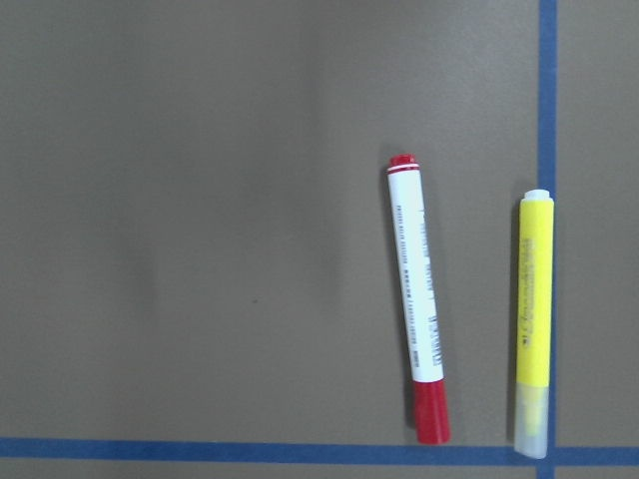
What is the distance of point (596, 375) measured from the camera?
9.74 inches

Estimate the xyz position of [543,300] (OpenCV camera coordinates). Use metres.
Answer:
(0.113, 0.030, 0.234)

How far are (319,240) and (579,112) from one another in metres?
0.157

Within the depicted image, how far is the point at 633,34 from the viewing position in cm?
25.2

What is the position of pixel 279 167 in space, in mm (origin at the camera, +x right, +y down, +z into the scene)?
(-21, -39, 244)

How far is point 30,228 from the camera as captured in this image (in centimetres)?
23.6

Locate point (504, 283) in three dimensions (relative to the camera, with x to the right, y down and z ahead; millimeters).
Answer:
(99, 23, 247)

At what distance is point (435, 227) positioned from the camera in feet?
0.809

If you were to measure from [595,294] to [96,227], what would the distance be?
266mm

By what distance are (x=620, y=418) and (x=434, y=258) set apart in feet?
0.433

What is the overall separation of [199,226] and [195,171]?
1.13 inches

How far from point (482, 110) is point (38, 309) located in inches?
10.00

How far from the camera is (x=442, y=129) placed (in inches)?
9.74

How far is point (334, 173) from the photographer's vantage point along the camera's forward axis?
0.245 metres

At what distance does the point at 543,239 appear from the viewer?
23.5cm

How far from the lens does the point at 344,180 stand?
245 mm

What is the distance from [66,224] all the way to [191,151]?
0.074 m

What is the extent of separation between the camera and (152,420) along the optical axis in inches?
9.40
